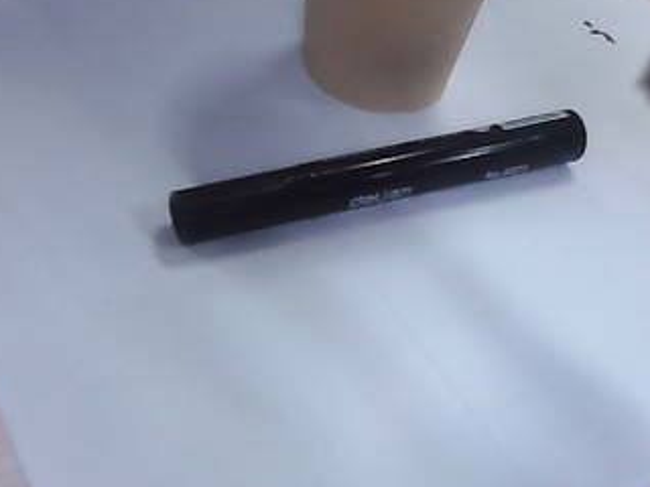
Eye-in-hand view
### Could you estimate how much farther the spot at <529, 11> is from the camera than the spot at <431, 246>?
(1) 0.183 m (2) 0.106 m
2

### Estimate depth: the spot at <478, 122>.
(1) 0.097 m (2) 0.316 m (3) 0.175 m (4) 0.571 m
2

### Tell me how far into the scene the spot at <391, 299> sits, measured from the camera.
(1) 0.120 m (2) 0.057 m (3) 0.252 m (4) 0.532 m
3

